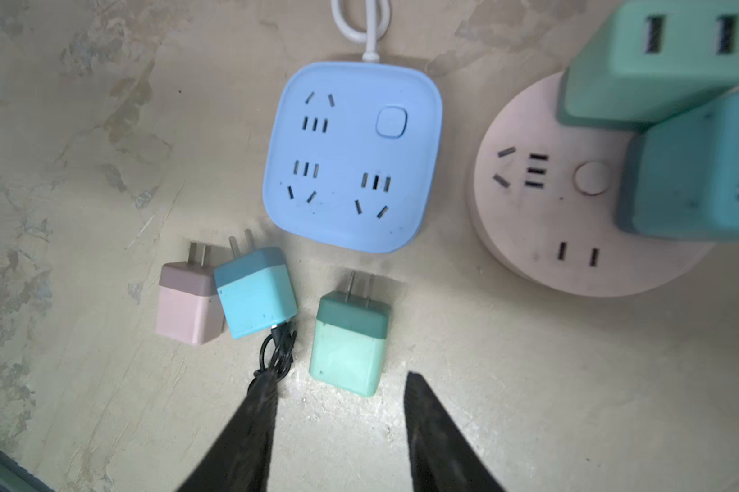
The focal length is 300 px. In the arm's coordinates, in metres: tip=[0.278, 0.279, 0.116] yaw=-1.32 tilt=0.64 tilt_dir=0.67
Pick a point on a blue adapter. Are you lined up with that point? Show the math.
Blue adapter: at (699, 189)
Where the gripper would land if lowered vertically: (377, 338)
Gap right in the image ≈ 0.110 m
Gap up in the image ≈ 0.060 m
Image right, in the arm's axes = (cos(yaw), sin(yaw)) = (cos(-1.32), sin(-1.32)) = (0.248, -0.969)
Image up, in the arm's axes = (-sin(yaw), cos(yaw)) = (0.969, 0.248)
Move = gap right × image right + gap up × image up = 0.110 × (0.248, -0.969) + 0.060 × (0.969, 0.248) = (0.085, -0.092) m
New position = tip + move = (0.278, 0.279) + (0.085, -0.092) = (0.363, 0.187) m
Length of the move = √(0.085² + (-0.092)²) = 0.125 m
Lined up (within 0.02 m)? 0.125 ≥ 0.02, so no
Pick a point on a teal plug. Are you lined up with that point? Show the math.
Teal plug: at (672, 51)
Where the gripper would land if lowered vertically: (377, 338)
Gap right in the image ≈ 0.105 m
Gap up in the image ≈ 0.100 m
Image right, in the arm's axes = (cos(yaw), sin(yaw)) = (cos(-1.32), sin(-1.32)) = (0.248, -0.969)
Image up, in the arm's axes = (-sin(yaw), cos(yaw)) = (0.969, 0.248)
Move = gap right × image right + gap up × image up = 0.105 × (0.248, -0.969) + 0.100 × (0.969, 0.248) = (0.123, -0.077) m
New position = tip + move = (0.278, 0.279) + (0.123, -0.077) = (0.401, 0.202) m
Length of the move = √(0.123² + (-0.077)²) = 0.145 m
Lined up (within 0.02 m)? 0.145 ≥ 0.02, so no
